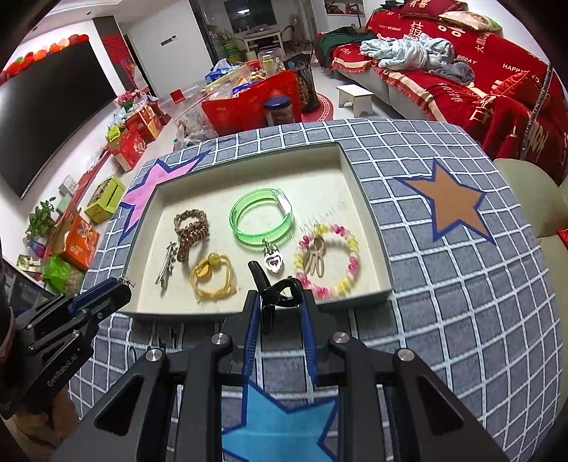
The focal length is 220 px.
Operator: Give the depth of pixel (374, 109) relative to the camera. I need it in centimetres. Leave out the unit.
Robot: 137.4
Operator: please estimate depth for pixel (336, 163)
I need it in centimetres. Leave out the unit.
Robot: 28.3
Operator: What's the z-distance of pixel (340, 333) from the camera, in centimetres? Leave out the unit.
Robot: 8.1
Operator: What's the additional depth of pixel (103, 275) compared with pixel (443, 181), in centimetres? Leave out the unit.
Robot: 3.8
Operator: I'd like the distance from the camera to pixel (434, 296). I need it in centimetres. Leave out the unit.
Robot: 16.7
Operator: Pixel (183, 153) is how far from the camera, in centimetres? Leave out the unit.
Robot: 40.9
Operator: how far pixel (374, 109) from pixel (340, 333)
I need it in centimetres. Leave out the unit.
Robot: 184.6
